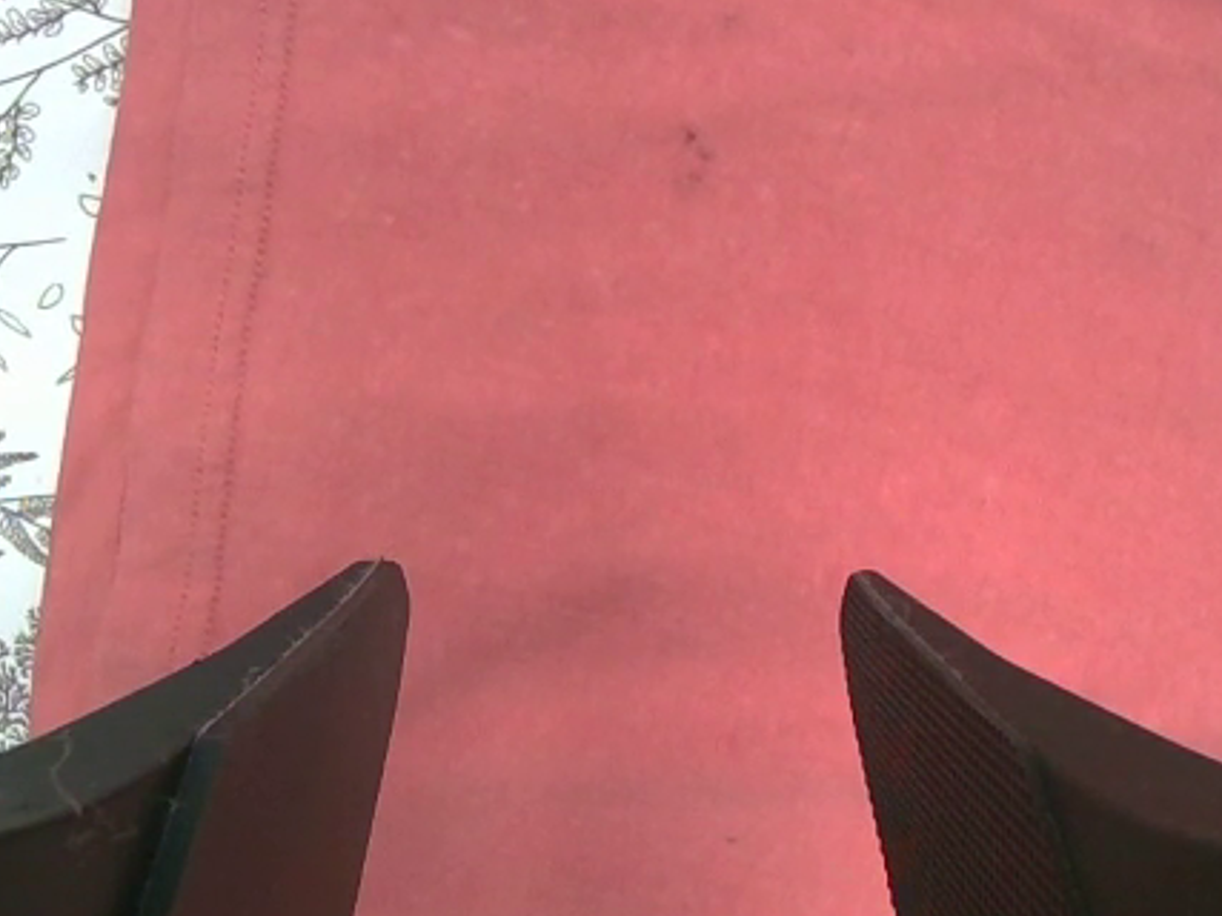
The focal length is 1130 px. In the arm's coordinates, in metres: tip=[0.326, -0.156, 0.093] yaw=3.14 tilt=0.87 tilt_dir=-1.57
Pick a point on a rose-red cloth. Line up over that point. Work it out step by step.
Rose-red cloth: pixel (682, 193)
Where the gripper would land: (621, 548)
Error right in the picture ≈ 0.012 m
Error up in the picture ≈ 0.070 m
Picture right, in the arm's axes = (cos(yaw), sin(yaw)) = (cos(3.14), sin(3.14)) = (-1.000, 0.002)
Picture up, in the arm's axes = (-sin(yaw), cos(yaw)) = (-0.002, -1.000)
Move = error right × picture right + error up × picture up = 0.012 × (-1.000, 0.002) + 0.070 × (-0.002, -1.000) = (-0.012, -0.070) m
Goal = tip + move = (0.326, -0.156) + (-0.012, -0.070) = (0.314, -0.226) m
Distance to move = √((-0.012)² + (-0.070)²) = 0.071 m
Lined up before moving (within 0.02 m)? 0.071 ≥ 0.02, so no
